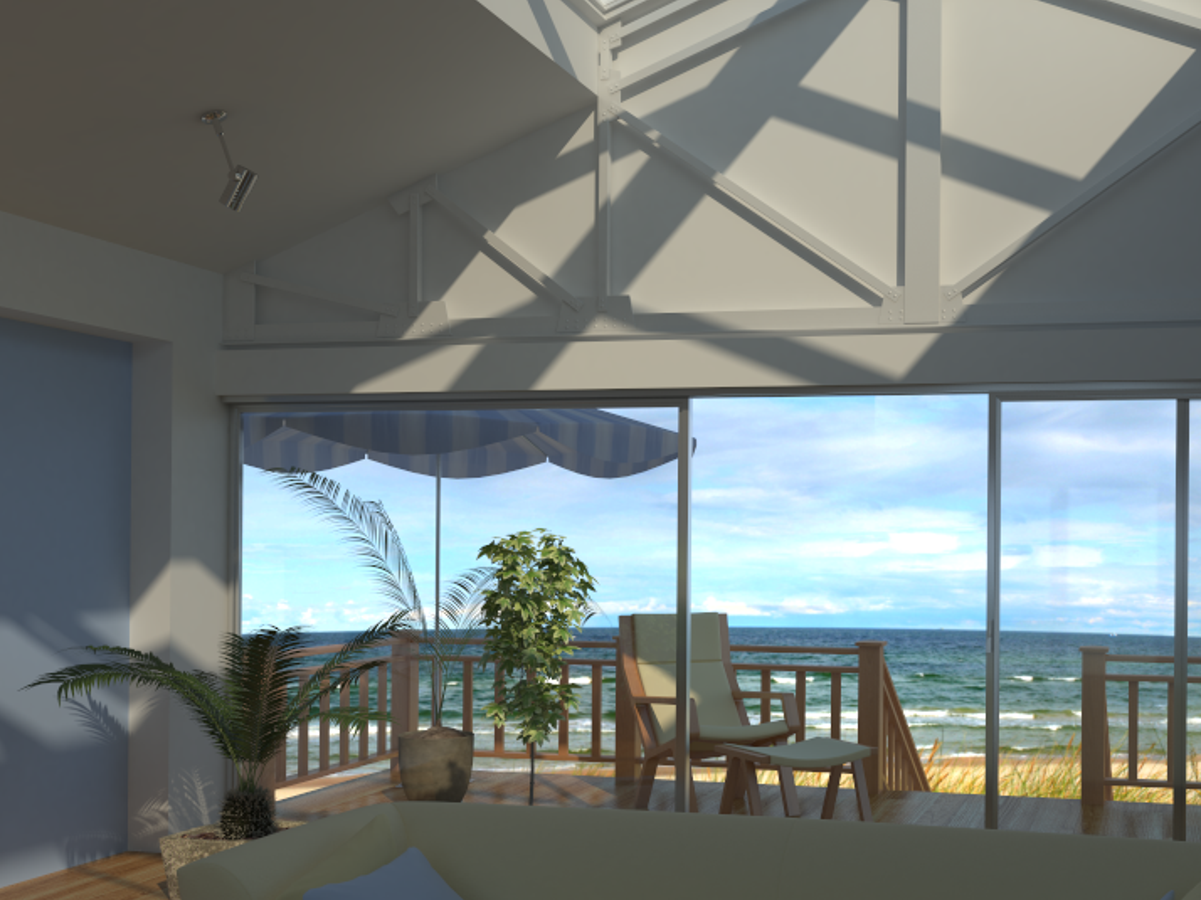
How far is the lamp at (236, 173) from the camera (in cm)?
537.2
